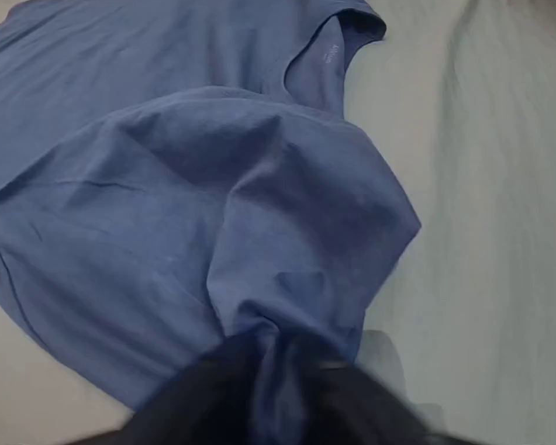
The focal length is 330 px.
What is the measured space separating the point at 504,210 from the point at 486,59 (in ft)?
0.62

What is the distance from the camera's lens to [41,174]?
162mm

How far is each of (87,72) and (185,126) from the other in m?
0.19

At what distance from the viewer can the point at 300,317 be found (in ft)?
0.37

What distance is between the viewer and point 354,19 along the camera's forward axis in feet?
0.85

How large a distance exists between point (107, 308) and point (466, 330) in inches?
6.00

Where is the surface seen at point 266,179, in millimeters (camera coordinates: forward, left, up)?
(135, 5, 18)

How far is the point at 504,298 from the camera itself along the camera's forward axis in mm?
133

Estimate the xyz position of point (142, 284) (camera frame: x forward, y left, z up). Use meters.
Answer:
(0.127, 0.055, -0.026)

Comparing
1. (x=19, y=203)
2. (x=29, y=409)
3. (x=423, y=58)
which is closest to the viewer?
(x=29, y=409)

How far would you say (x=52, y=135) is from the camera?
19.8 centimetres

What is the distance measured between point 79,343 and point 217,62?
0.21 meters

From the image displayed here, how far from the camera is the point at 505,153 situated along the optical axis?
183 mm

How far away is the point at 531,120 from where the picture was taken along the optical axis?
0.667 ft

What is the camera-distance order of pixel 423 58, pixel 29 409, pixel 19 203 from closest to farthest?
pixel 29 409 → pixel 19 203 → pixel 423 58

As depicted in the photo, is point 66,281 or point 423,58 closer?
point 66,281

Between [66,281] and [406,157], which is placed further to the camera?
[406,157]

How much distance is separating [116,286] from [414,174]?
0.16m

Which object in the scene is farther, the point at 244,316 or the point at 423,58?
the point at 423,58

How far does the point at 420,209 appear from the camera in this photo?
16.2 centimetres

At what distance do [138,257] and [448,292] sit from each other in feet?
0.45

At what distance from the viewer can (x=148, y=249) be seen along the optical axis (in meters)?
0.14

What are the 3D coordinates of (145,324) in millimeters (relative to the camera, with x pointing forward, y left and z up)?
(120, 51, -40)
